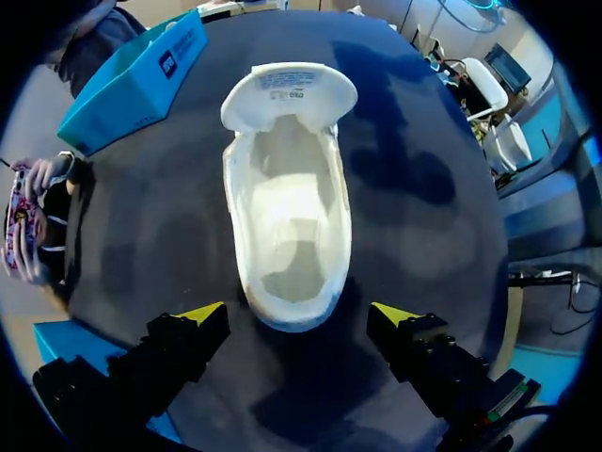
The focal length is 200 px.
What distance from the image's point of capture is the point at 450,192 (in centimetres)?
24.2

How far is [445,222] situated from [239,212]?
0.891 feet

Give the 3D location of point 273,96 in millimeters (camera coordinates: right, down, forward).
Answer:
(-15, -77, 95)

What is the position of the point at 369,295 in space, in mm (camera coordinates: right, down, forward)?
(81, 75, 214)

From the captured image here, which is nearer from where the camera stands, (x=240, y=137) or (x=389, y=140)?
(x=240, y=137)

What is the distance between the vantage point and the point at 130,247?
8.64 inches

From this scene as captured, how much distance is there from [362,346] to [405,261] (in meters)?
0.117

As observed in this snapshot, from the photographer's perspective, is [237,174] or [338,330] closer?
[237,174]

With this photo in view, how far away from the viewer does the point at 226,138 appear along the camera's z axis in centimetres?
25.3

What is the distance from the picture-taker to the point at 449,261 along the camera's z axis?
0.221 m

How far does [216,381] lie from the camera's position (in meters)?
0.188

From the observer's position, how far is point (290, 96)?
99mm

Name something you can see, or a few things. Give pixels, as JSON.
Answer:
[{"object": "white shoe", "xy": [287, 217]}]

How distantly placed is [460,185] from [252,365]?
405 millimetres

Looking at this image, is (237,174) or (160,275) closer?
(237,174)

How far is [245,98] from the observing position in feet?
0.284

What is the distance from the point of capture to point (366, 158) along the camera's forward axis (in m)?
0.248

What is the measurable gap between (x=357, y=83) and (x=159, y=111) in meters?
0.367
